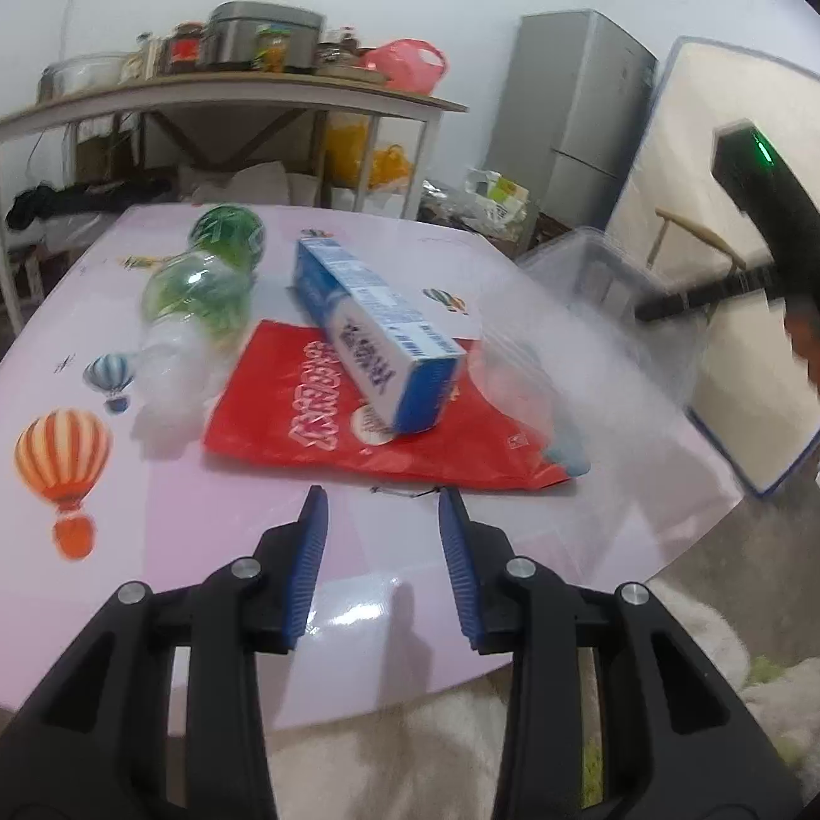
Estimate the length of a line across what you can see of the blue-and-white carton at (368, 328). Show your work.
True size ≈ 5.2 cm
Opposite edges: (341, 361), (399, 294)
Size in the image = √((399 − 341)² + (361 − 294)²) = 89 px
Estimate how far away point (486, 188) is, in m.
1.876
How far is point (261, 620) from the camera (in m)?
0.063
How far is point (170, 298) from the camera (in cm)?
17.7
